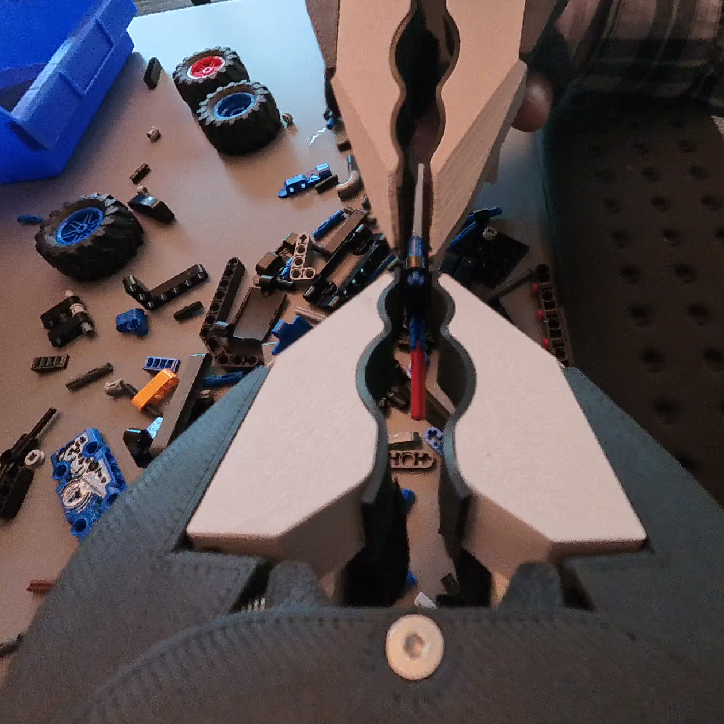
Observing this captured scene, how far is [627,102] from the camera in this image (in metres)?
0.238

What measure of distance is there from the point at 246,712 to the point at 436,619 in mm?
20

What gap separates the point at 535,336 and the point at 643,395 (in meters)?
0.059

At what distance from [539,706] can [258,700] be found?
0.027 meters

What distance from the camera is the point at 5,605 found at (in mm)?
228

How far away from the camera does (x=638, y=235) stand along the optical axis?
0.199 metres

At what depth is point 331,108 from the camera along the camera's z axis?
31.3 cm

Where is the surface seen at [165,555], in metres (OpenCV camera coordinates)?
(-0.025, 0.025, 0.068)

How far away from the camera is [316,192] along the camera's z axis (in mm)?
302

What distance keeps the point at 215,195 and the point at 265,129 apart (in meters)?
0.060

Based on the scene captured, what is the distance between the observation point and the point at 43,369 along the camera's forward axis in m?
0.283

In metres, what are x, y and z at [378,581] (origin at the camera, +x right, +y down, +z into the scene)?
(0.009, 0.083, 0.187)

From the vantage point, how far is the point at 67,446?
24.8 centimetres

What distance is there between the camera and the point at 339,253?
0.870ft

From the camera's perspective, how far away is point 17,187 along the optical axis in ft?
1.272

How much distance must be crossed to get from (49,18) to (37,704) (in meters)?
0.588

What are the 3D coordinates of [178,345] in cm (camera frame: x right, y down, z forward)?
(-9.8, -1.2, 27.1)
